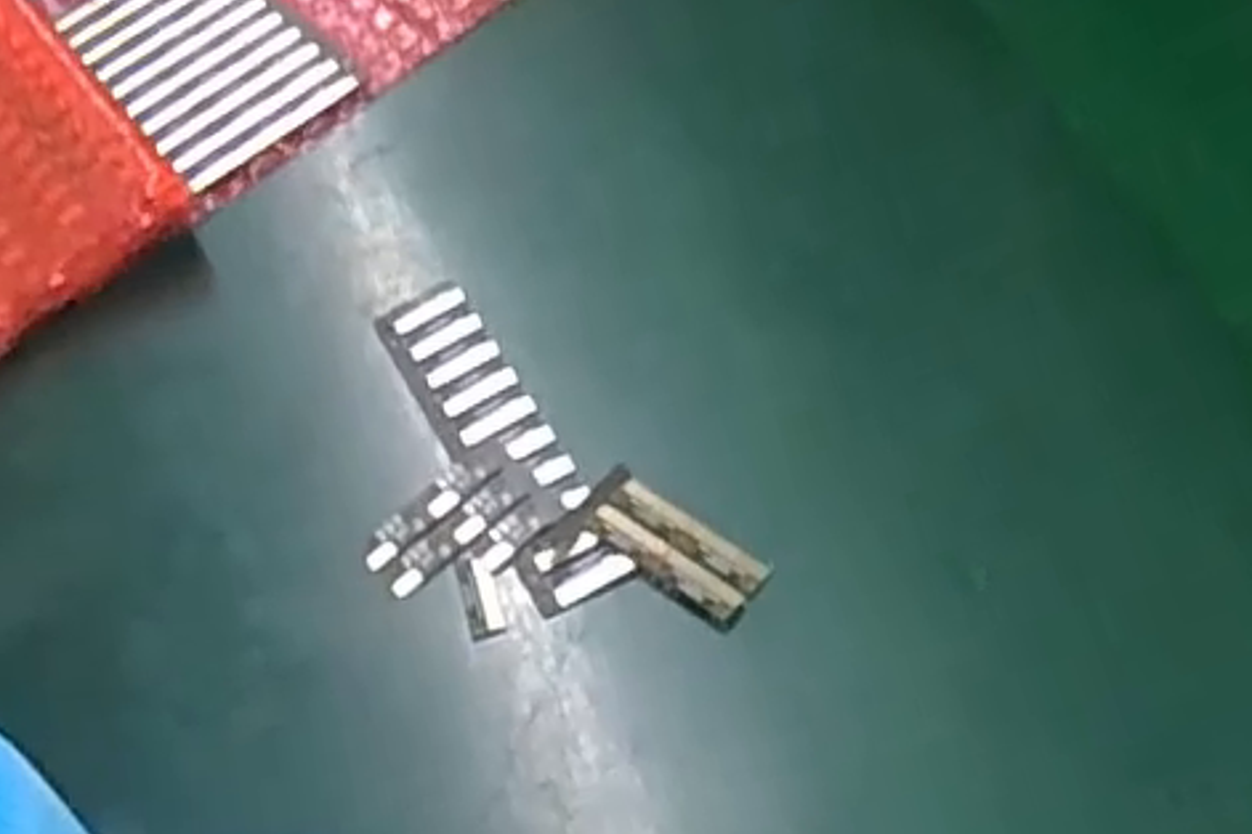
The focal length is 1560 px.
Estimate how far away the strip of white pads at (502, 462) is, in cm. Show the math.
Endpoints: (397, 305), (551, 618)
Real size ~ 8.7 cm
Size in the image = sqrt((551 - 397)**2 + (618 - 305)**2) = 349 px
Depth = focal length * real size / size in the image = 1560 * 8.7 / 349 = 38.9 cm
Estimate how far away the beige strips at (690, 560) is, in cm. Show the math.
Endpoints: (595, 488), (755, 595)
Real size ~ 4.5 cm
Size in the image = sqrt((755 - 595)**2 + (595 - 488)**2) = 192 px
Depth = focal length * real size / size in the image = 1560 * 4.5 / 192 = 36.6 cm
